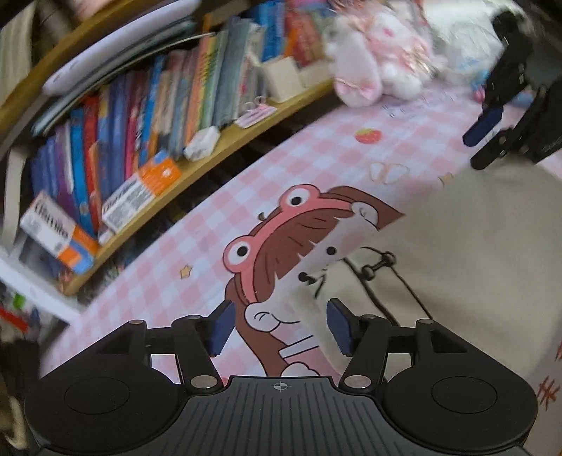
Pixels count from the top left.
**Question:** Depth of pixel (105, 256) from the viewer?
**Answer:** About 0.357 metres

**Question:** Could you tell me how far apart pixel (105, 256) and pixel (81, 177) really are?
**Answer:** About 0.137 metres

**Question:** How far does the camera sit from pixel (276, 210)?
**Answer:** About 0.312 metres

**Question:** does pixel (81, 177) sit further than 0.2 metres away from the lens
(Y/N)
**Answer:** Y

**Question:** Pixel (368, 44) nearer to the lens than pixel (140, 51)? (Y/N)
**Answer:** N

**Question:** what depth is pixel (163, 158) at
**Answer:** About 0.356 metres

**Question:** How far from the camera would you say pixel (361, 162) is?
**Answer:** About 0.309 metres

